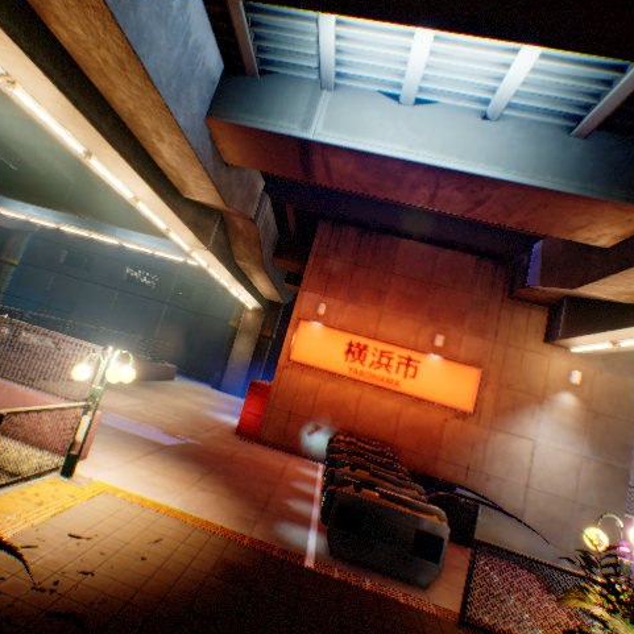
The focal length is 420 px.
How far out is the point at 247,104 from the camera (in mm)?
9136

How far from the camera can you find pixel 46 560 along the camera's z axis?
4.78m

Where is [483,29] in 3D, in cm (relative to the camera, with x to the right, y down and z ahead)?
(214, -374, 537)

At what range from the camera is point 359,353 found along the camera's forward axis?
1572 centimetres

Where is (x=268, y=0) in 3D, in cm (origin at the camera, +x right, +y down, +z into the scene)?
(-70, -450, 563)

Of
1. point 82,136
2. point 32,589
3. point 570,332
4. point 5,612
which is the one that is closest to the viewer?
point 5,612

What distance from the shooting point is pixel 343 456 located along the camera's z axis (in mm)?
11215

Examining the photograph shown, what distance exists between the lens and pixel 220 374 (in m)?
29.6

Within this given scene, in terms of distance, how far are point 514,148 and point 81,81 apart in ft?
28.0

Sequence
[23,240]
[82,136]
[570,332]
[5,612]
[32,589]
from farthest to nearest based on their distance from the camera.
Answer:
1. [23,240]
2. [570,332]
3. [82,136]
4. [32,589]
5. [5,612]

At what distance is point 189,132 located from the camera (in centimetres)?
855

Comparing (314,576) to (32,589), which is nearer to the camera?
(32,589)

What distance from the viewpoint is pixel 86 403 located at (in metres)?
7.31

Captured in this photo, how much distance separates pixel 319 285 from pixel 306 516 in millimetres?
8966

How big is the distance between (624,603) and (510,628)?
2.09m

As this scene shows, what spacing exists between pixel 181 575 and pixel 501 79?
9845mm

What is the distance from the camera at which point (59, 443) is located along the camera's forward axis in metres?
7.87

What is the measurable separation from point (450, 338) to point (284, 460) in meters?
7.34

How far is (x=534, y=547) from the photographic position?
10.8 m

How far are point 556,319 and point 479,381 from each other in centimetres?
334

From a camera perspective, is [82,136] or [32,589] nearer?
[32,589]

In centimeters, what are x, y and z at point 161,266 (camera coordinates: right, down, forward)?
(-1617, -525, 4221)
